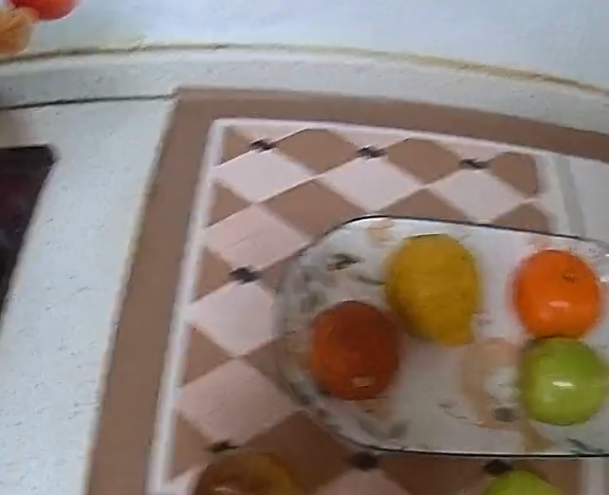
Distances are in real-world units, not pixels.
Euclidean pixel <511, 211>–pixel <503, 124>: 96 millimeters
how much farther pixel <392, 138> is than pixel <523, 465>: 142 millimeters
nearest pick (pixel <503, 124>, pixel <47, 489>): pixel <47, 489>
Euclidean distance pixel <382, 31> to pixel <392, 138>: 88 millimeters
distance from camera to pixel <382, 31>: 440 millimeters
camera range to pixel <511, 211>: 427 millimeters
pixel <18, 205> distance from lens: 418 millimeters
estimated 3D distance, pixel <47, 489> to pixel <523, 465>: 293 millimeters
